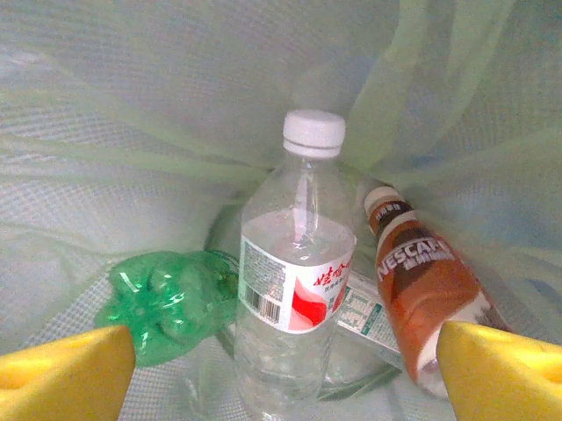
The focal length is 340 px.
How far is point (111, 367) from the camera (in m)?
0.08
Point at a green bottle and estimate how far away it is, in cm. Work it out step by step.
Position in the image: (167, 303)
Opposite edges: (164, 251), (167, 360)
Size in pixels = sqrt((167 - 164)^2 + (360 - 251)^2) = 109 px
Actual size ≈ 6.0 cm
Depth = focal length * actual size / size in pixels = 340 * 6.0 / 109 = 18.7 cm
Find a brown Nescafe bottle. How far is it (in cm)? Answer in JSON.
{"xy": [421, 281], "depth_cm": 19.3}
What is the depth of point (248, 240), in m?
0.20
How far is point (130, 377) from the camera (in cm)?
9.4
